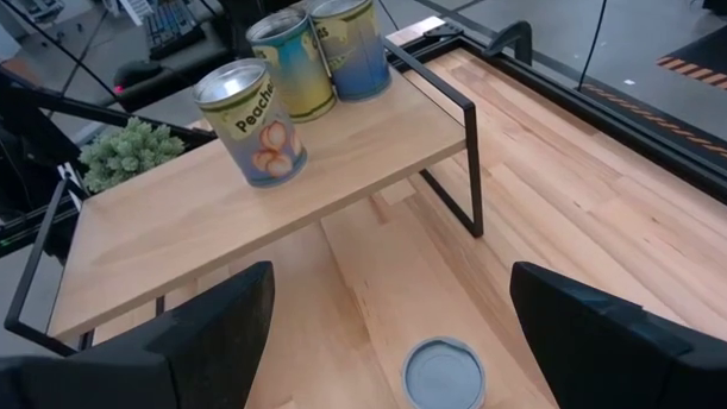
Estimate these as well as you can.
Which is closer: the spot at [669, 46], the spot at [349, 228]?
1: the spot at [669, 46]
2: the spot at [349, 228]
2
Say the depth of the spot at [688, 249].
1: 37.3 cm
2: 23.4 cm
1
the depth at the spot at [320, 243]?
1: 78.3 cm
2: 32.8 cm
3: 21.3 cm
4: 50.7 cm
4
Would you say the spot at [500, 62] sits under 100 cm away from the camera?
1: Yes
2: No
1
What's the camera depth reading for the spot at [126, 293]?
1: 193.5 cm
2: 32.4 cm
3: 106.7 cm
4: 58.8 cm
2
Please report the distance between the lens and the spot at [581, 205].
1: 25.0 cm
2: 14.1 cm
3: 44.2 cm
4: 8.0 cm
3
